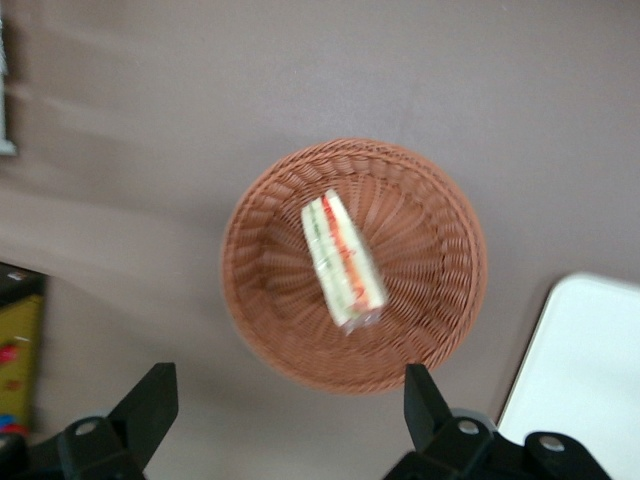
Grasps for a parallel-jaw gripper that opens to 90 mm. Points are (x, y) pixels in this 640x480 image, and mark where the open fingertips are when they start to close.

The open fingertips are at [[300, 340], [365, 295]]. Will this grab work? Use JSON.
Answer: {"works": false, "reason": "finger_hits_object"}

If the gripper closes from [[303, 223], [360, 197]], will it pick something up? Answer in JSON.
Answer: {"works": false, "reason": "slips"}

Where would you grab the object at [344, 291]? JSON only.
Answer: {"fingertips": [[315, 290], [377, 259]]}

